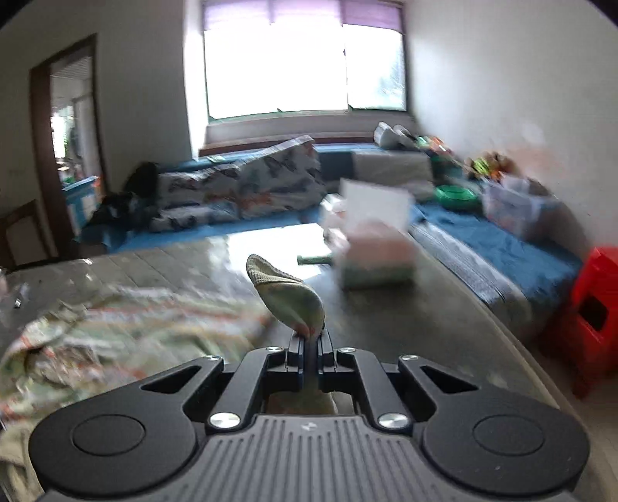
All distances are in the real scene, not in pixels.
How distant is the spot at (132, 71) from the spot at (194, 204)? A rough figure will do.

Roughly 1.3 m

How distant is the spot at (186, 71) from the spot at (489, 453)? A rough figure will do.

Roughly 2.4 m

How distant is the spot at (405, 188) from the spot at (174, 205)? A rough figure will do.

Roughly 1.6 m

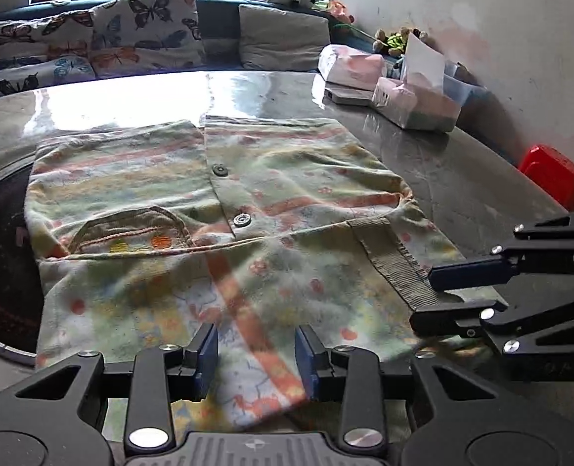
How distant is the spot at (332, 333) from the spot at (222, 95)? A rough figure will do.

Roughly 0.4 m

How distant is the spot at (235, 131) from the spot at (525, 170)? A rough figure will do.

Roughly 1.4 m

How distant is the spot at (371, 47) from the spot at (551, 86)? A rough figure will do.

Roughly 1.1 m

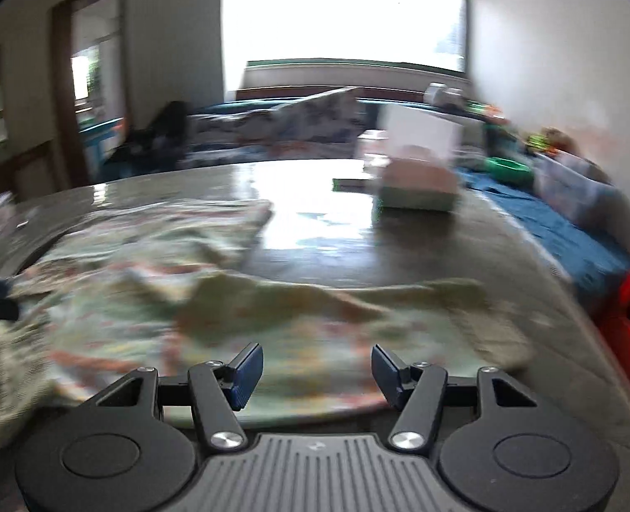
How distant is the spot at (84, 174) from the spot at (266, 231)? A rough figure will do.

Roughly 2.9 m

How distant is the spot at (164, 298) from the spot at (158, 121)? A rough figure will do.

Roughly 2.0 m

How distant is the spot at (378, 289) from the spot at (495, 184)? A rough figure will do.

Roughly 1.6 m

